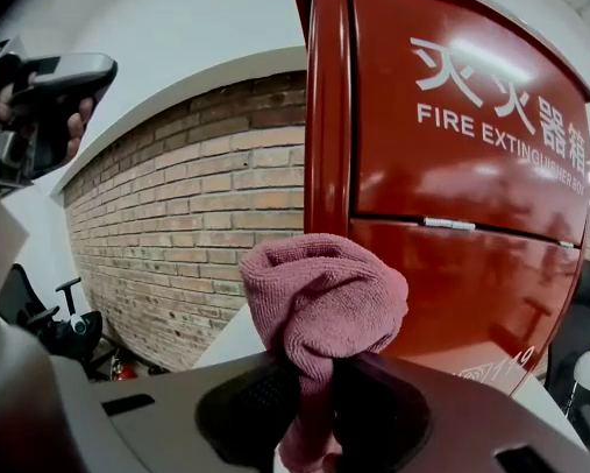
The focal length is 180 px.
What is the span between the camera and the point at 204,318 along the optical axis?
0.653m

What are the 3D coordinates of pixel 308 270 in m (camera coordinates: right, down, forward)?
(0.006, 0.016, 0.082)

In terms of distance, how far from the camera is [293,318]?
0.264 feet

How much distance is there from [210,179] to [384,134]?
57.1cm

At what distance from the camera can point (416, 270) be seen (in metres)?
0.084

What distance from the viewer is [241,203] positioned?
1.725 ft

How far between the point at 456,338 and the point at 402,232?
0.109m

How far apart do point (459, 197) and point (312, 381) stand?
130mm

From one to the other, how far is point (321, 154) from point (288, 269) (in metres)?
0.059

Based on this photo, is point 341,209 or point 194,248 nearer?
point 341,209

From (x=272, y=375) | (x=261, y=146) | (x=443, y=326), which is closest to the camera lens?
(x=272, y=375)

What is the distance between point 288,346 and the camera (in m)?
0.075

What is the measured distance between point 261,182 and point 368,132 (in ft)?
1.493

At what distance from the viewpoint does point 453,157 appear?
71 mm

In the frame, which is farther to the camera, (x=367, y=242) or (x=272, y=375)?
(x=367, y=242)

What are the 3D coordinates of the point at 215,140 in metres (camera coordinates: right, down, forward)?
(-0.249, -0.300, 0.511)

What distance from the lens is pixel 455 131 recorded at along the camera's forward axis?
0.068 meters

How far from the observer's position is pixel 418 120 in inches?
2.85

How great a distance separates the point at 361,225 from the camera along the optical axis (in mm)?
87

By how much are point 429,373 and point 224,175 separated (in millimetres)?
603

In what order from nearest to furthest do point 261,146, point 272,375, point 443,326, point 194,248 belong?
point 272,375
point 443,326
point 261,146
point 194,248

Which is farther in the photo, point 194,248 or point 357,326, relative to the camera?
point 194,248

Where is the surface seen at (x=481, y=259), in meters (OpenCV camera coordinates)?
(0.116, 0.011, 0.074)
